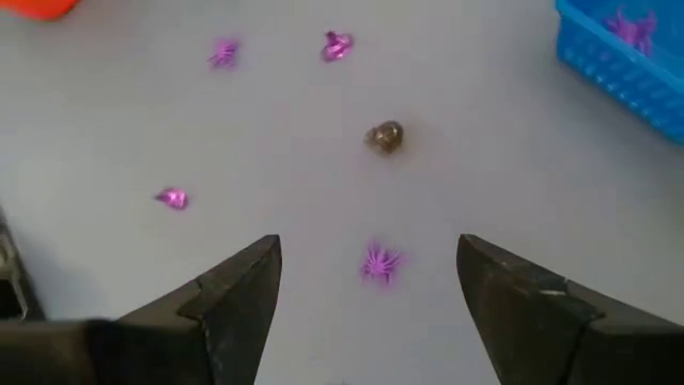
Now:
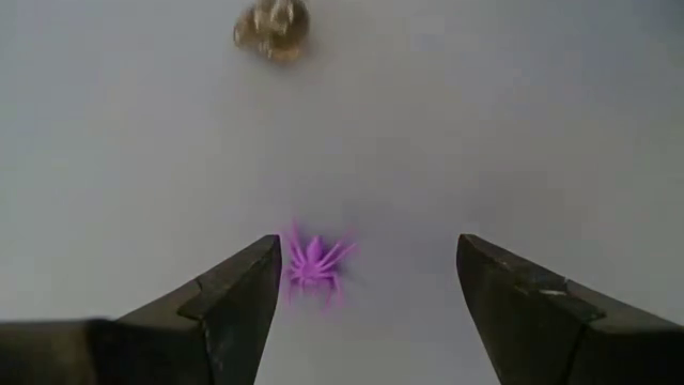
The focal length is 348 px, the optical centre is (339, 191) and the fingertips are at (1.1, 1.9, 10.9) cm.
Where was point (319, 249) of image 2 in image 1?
[384, 256]
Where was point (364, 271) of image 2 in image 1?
[413, 272]
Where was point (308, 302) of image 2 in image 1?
[371, 285]
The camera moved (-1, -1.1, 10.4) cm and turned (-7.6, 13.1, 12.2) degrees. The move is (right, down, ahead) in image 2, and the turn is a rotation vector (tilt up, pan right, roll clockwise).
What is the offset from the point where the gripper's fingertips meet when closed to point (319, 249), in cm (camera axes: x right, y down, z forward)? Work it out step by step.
Match in image 1: (384, 256)
Lens distortion: small
Corrected for the turn = (384, 256) rotated by (7.6, -13.1, -12.2) degrees = (312, 207)
Shift in y = 207 - 249 = -42 px
Pixels from centre = 207 - 191 = 16 px
Depth = (focal length * move down - pixels from centre * move ahead) / shift = (348 * (-1.1) - 16 * 10.4) / (-42) = (-382.8 - 166.4) / (-42) = -549.2 / (-42) = 13.1 cm
Right of the camera = (x - centre x) * depth / focal length = (319 - 339) * 13.1 / 348 = -0.8 cm
Down from the camera = (y - centre y) * depth / focal length = (249 - 191) * 13.1 / 348 = 2.2 cm
From the fingertips = (right, down, depth) - fingertips = (-0.8, 2.2, 13.1) - (1.1, 1.9, 10.9) = (-1.9, 0.3, 2.2) cm
Is that point where the fingertips would close? no
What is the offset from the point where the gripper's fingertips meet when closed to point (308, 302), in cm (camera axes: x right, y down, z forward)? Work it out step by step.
Match in image 1: (371, 285)
Lens distortion: small
Corrected for the turn = (371, 285) rotated by (7.6, -13.1, -12.2) degrees = (306, 237)
Shift in y = 237 - 302 = -65 px
Pixels from centre = 237 - 191 = 46 px
Depth = (focal length * move down - pixels from centre * move ahead) / shift = (348 * (-1.1) - 46 * 10.4) / (-65) = (-382.8 - 478.4) / (-65) = -861.2 / (-65) = 13.2 cm
Right of the camera = (x - centre x) * depth / focal length = (308 - 339) * 13.2 / 348 = -1.2 cm
Down from the camera = (y - centre y) * depth / focal length = (302 - 191) * 13.2 / 348 = 4.2 cm
From the fingertips = (right, down, depth) - fingertips = (-1.2, 4.2, 13.2) - (1.1, 1.9, 10.9) = (-2.3, 2.3, 2.3) cm
Is that point where the fingertips would close? no
